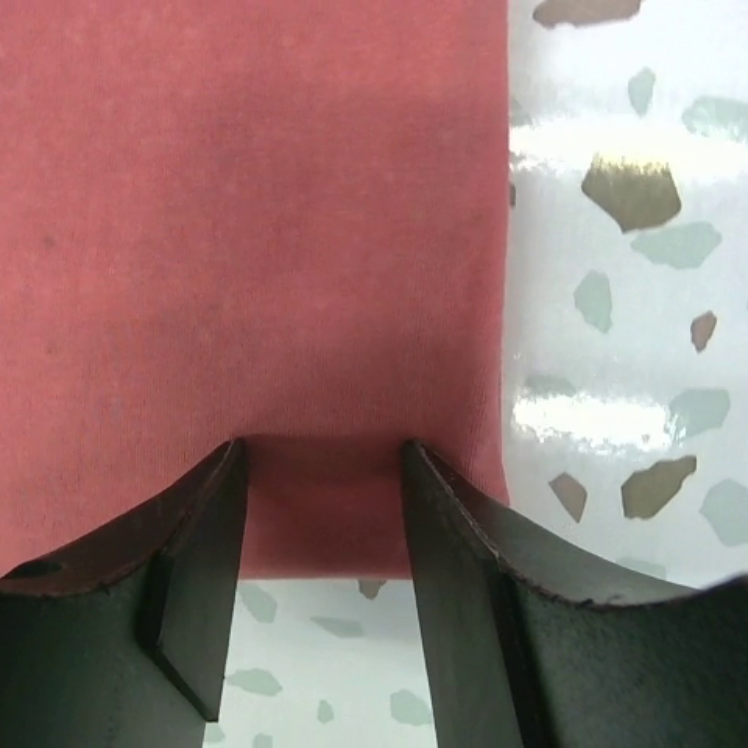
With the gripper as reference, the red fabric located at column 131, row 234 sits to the left.
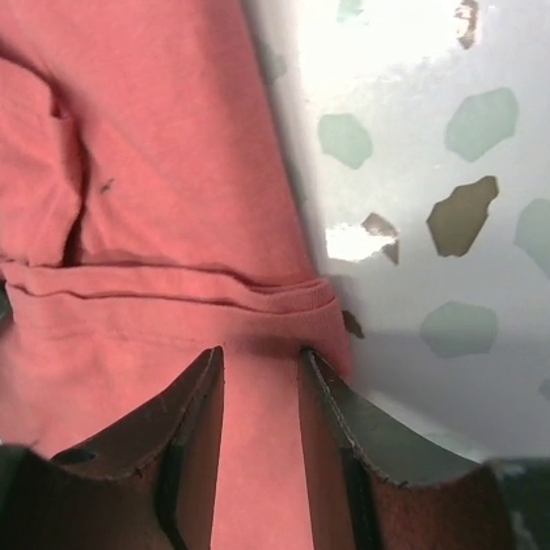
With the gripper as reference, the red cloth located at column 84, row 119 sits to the left.
